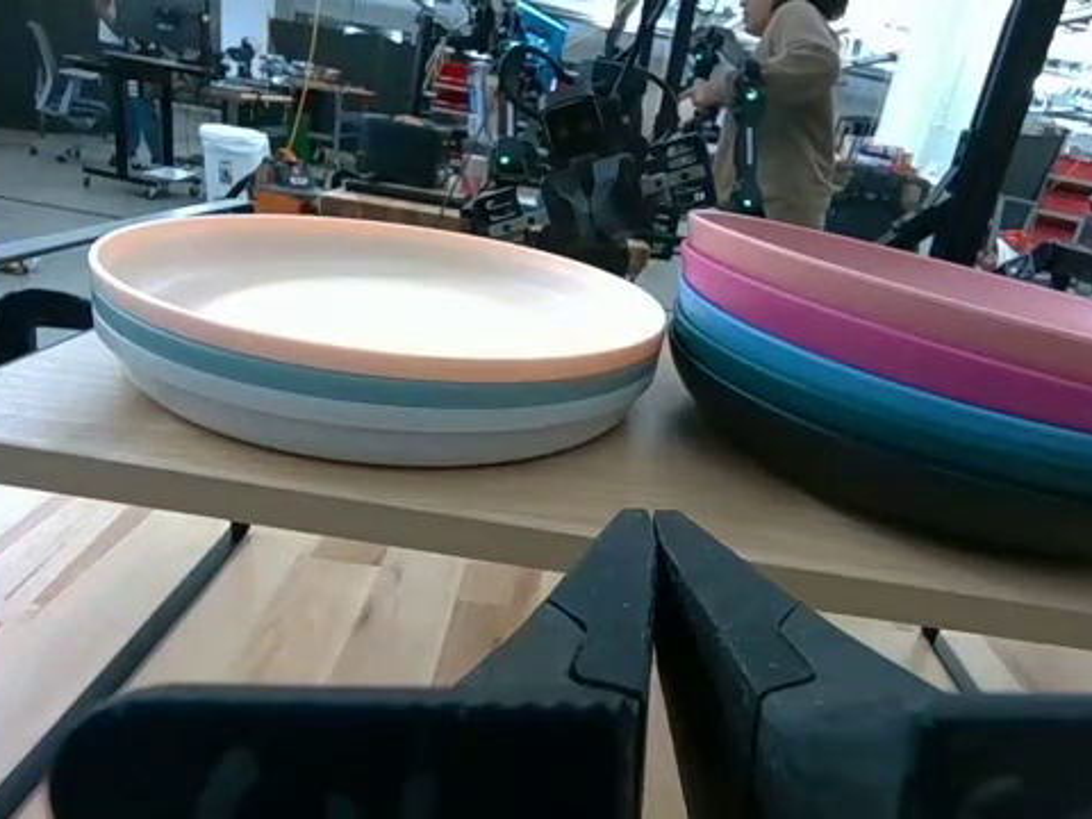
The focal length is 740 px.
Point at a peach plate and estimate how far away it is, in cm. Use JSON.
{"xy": [331, 294], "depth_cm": 30.9}
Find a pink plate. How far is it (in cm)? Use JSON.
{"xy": [993, 385], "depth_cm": 18.5}
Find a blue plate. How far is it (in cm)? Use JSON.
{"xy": [1004, 447], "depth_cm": 19.0}
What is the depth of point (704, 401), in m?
0.247
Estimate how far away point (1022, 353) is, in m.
0.181
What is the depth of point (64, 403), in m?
0.207
